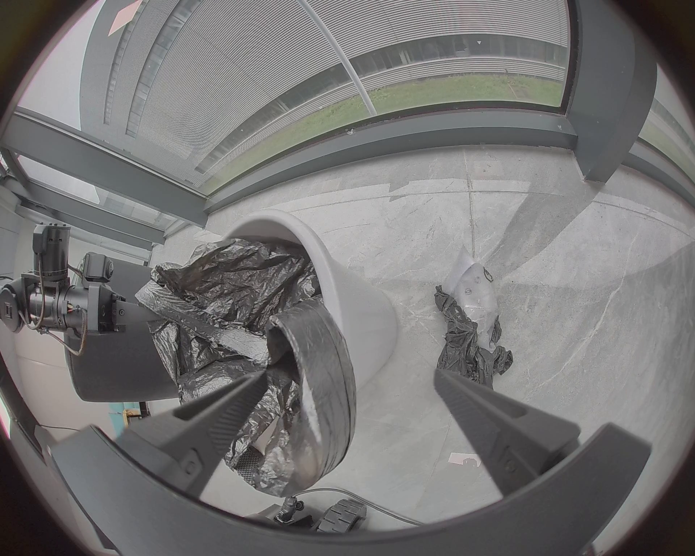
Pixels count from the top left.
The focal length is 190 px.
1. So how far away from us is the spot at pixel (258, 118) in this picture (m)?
0.380 meters.
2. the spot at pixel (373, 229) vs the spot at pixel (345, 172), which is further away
The spot at pixel (345, 172).
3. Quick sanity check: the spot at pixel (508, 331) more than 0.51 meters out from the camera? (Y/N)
N.
